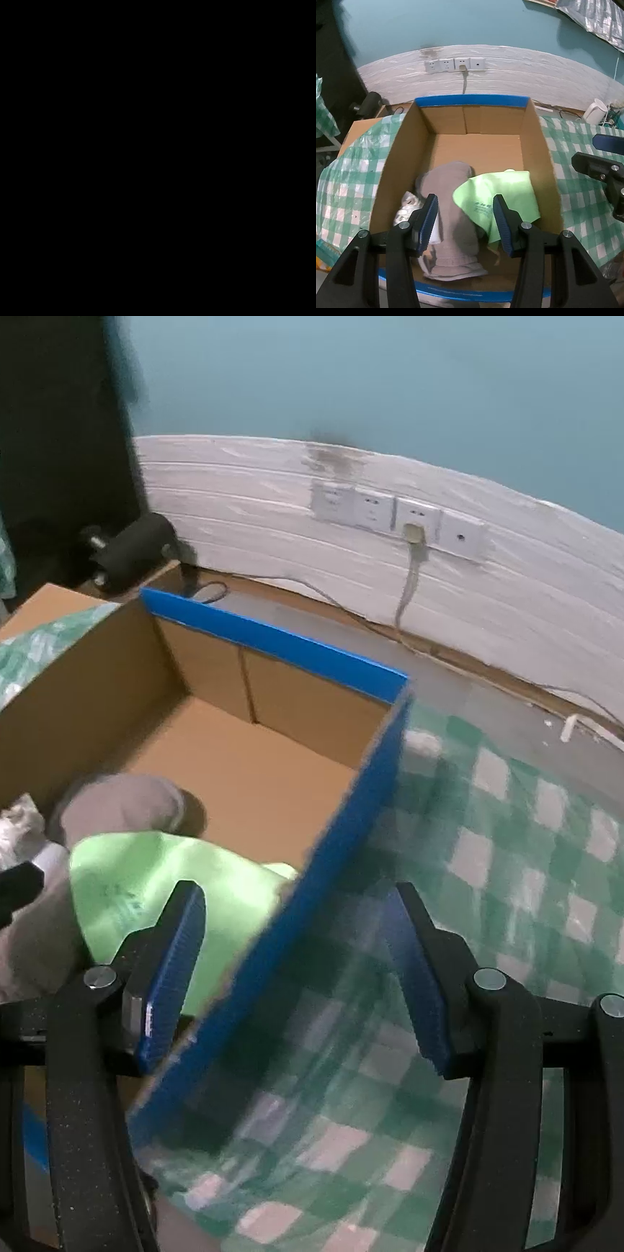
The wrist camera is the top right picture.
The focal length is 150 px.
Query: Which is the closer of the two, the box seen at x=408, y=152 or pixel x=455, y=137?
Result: the box seen at x=408, y=152
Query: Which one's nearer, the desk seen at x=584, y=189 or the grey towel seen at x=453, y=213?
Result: the grey towel
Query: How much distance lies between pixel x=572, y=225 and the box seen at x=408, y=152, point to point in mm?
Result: 349 mm
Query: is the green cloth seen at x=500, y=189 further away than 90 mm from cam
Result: yes
